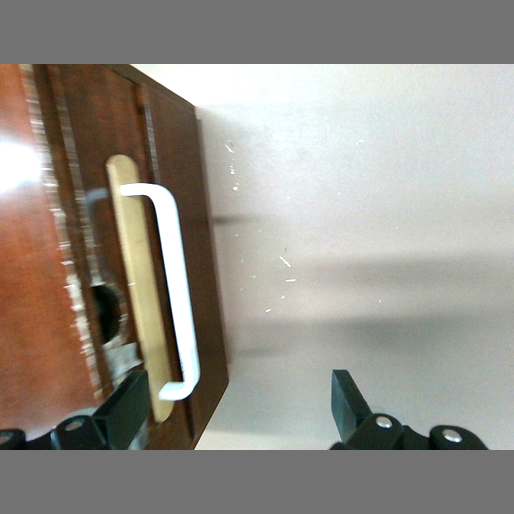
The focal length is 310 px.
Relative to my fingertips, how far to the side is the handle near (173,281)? left by 0.050 meters
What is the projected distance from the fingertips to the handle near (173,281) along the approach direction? 0.056 meters
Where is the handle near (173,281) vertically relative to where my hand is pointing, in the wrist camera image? up by 0.043 meters
